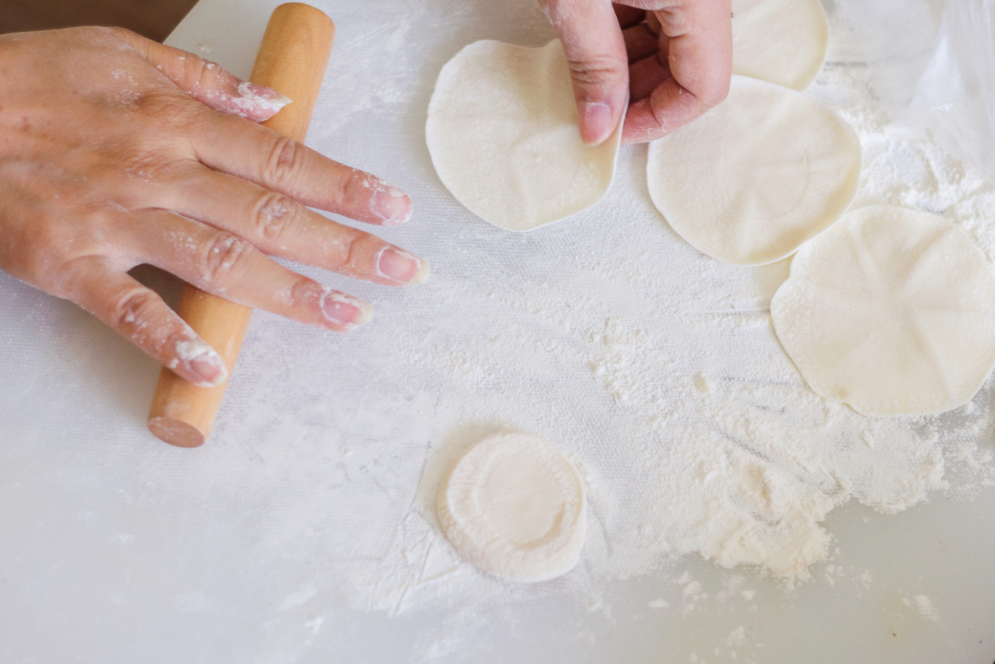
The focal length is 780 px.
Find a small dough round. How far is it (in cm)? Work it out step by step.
Position in the image: (756, 173)
Opposite edges: (653, 201), (860, 143)
Span in the image = sqrt((860 - 653)**2 + (201 - 143)**2) = 215 px
Real span ~ 7.7 cm
Distance = focal length * real span / span in the image = 780 * 7.7 / 215 = 27.9 cm
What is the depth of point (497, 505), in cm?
24.2
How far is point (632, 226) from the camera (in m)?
0.283
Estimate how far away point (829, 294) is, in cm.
26.8
